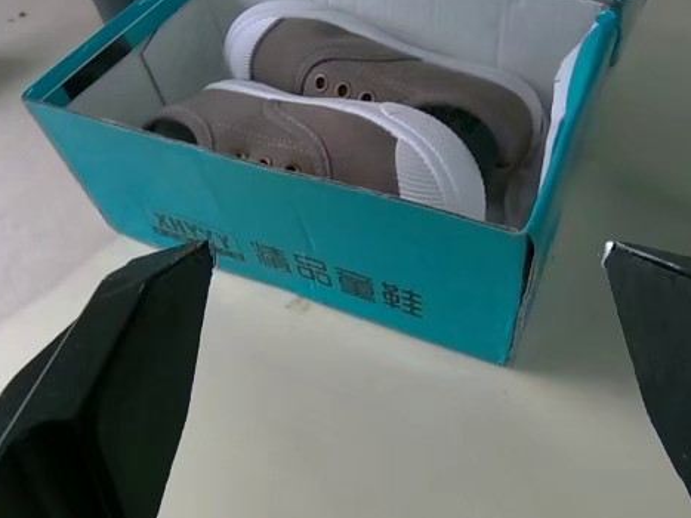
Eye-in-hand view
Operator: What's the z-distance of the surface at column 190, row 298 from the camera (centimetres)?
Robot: 9.3
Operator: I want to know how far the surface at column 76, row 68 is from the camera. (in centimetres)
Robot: 23.3
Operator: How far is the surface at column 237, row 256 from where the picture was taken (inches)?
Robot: 9.4
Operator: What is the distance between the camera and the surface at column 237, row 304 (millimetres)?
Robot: 250
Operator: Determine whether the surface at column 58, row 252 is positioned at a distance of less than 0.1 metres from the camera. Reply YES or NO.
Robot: NO
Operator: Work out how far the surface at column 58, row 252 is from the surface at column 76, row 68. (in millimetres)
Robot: 95
